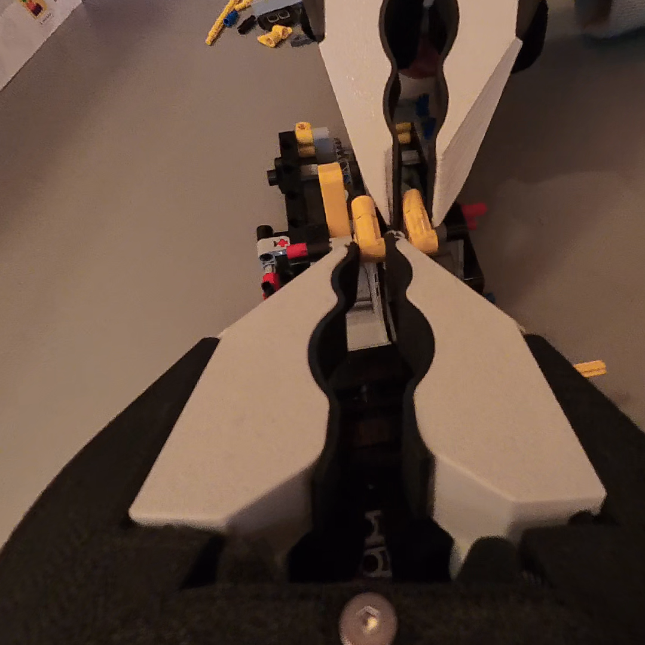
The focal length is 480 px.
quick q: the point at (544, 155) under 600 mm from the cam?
yes

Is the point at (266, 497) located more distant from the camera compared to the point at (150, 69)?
no

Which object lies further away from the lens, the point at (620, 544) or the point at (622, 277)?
the point at (622, 277)

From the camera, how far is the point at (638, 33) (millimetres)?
around 266 mm

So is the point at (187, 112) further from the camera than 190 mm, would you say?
yes

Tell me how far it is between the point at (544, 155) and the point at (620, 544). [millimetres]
around 224 mm

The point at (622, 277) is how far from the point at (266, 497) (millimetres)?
around 194 mm

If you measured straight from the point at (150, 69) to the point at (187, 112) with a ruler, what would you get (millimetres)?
around 55 mm

